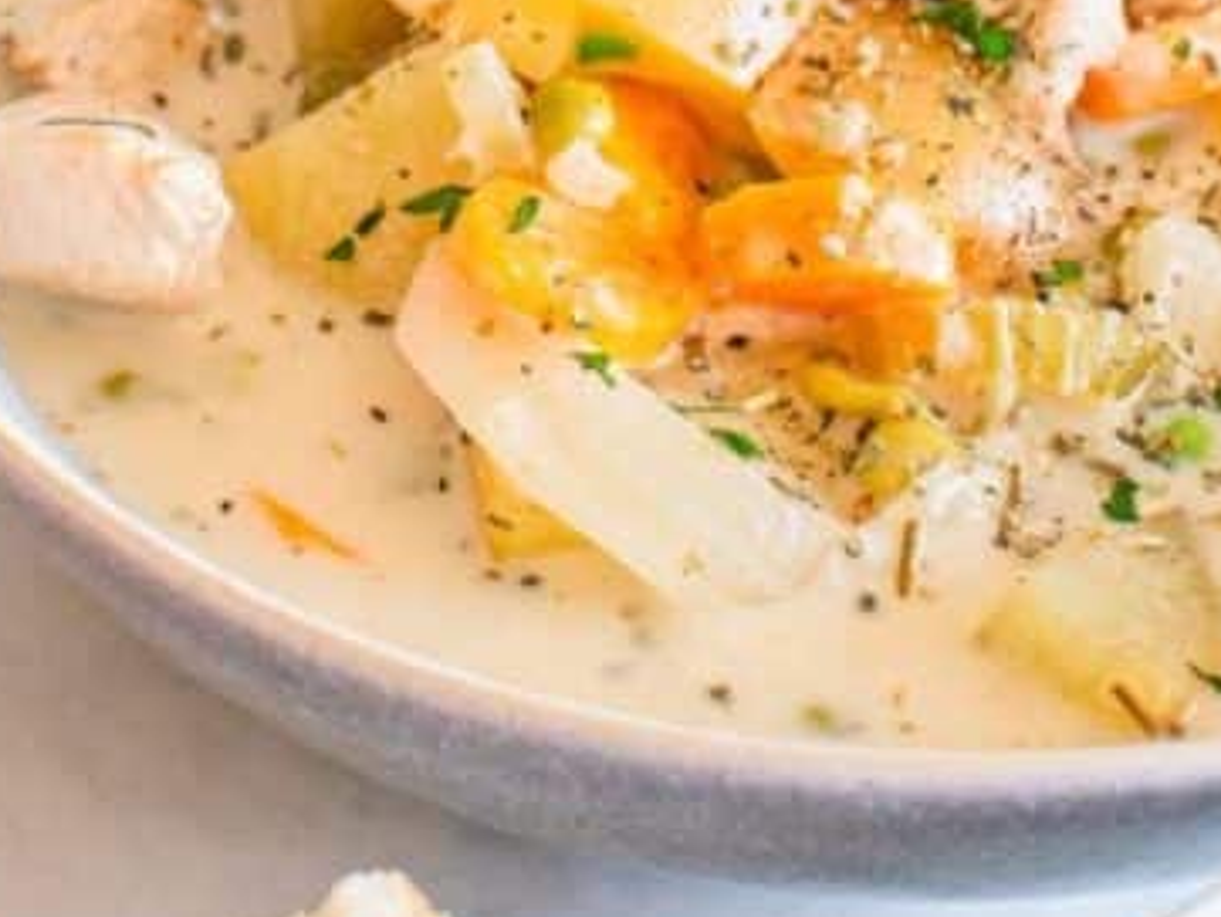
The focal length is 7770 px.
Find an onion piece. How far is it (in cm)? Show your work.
Position in the image: (607, 451)
Endpoints: (400, 309), (799, 587)
Apparent span = sqrt((799 - 400)^2 + (587 - 309)^2) = 486 px
Actual span ≈ 4.7 cm
Depth = focal length * actual span / apparent span = 7770 * 4.7 / 486 = 75.1 cm
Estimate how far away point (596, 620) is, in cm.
74.2
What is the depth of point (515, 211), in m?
0.766
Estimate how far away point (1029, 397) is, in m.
0.768
